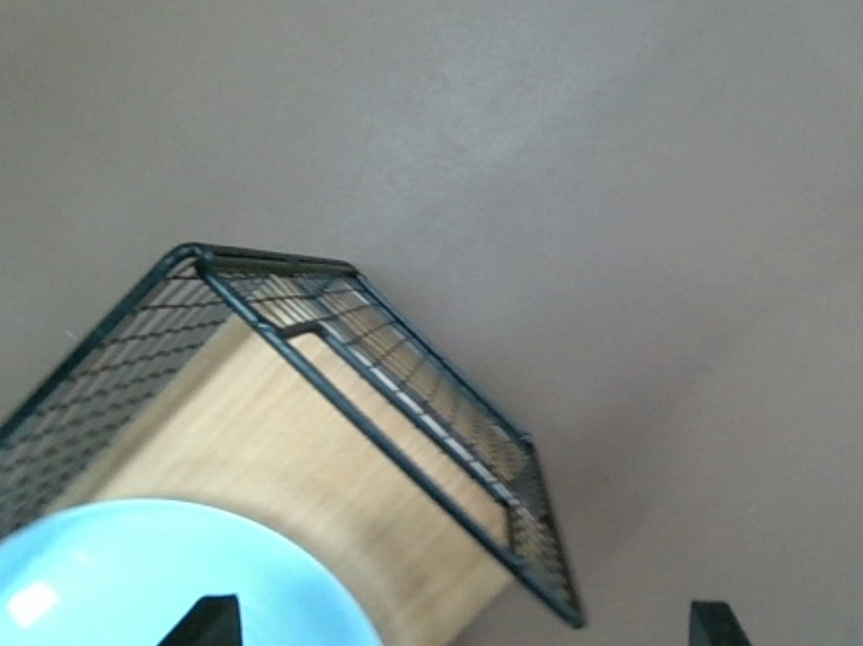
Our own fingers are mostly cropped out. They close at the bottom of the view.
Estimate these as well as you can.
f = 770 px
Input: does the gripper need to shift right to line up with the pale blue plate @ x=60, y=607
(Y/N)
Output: N
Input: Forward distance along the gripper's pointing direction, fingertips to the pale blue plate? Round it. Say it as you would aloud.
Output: thirteen centimetres
